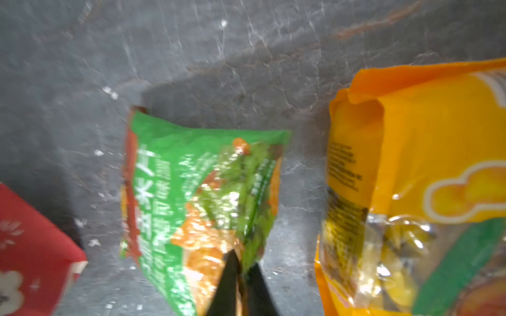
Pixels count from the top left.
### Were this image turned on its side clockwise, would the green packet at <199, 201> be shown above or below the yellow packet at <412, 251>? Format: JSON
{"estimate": "above"}

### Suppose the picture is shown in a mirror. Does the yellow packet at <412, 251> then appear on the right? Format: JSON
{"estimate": "no"}

